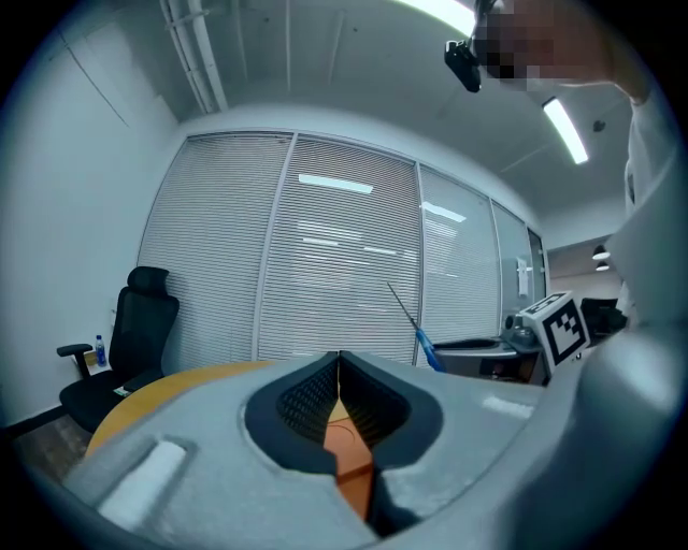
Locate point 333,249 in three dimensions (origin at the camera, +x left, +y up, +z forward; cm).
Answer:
(5.9, 15.5, 105.8)

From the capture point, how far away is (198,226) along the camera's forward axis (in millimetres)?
902

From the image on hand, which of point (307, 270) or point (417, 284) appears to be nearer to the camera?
point (307, 270)

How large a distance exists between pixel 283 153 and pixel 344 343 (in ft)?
4.913

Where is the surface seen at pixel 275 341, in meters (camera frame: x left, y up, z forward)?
(0.413, -0.420, 0.919)

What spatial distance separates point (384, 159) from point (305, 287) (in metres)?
1.277

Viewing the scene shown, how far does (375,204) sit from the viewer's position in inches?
45.80

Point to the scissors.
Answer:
(411,321)

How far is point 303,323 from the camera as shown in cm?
96.7

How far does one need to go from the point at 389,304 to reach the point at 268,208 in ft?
3.495

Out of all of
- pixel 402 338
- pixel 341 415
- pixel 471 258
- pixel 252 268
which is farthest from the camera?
pixel 471 258

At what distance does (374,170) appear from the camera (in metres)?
1.207

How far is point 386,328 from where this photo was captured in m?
1.069

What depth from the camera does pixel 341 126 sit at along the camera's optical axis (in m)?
1.200

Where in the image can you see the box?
[347, 457]

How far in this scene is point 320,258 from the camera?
3.397 ft

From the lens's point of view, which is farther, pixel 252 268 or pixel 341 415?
pixel 252 268

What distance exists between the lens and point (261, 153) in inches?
41.19

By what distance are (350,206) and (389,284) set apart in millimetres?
619
